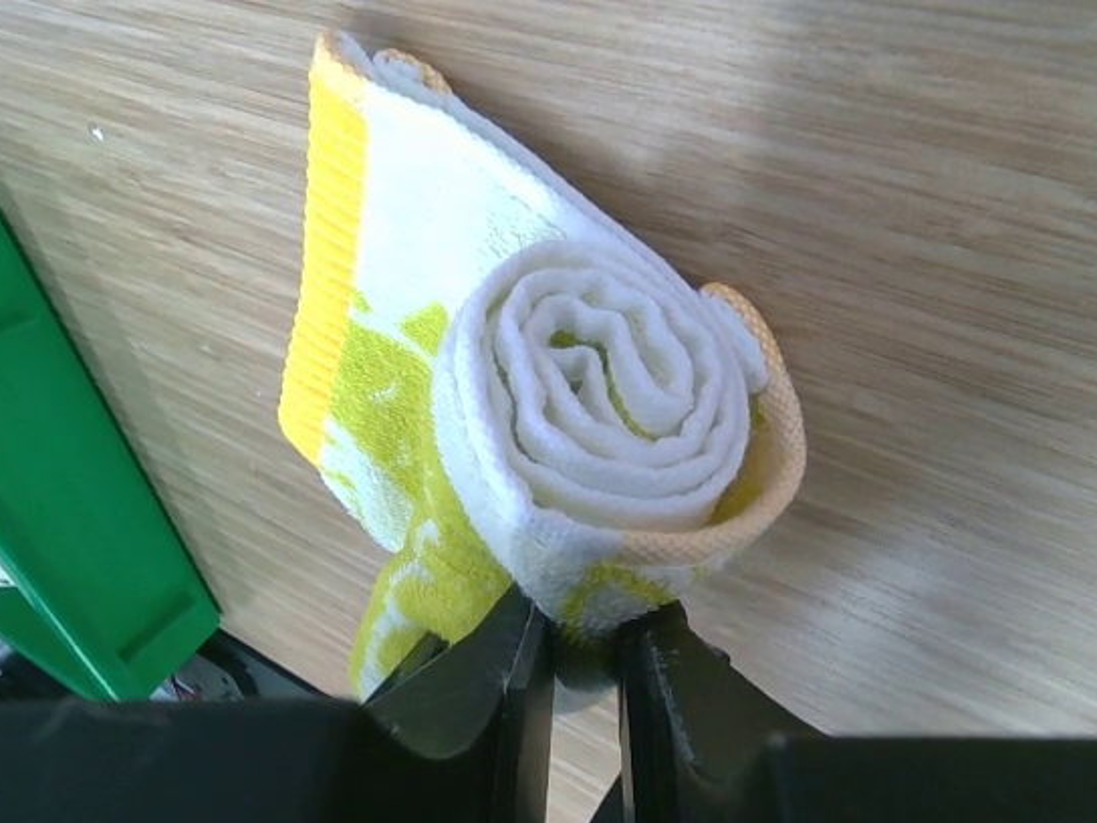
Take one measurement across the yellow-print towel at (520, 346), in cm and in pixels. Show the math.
Actual span ≈ 9.6 cm
Opposite edges: (448, 87), (602, 639)
Span in pixels = sqrt((602 - 448)^2 + (639 - 87)^2) = 573 px
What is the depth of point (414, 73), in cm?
13.4
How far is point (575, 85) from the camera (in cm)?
12.5
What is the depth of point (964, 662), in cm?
15.7
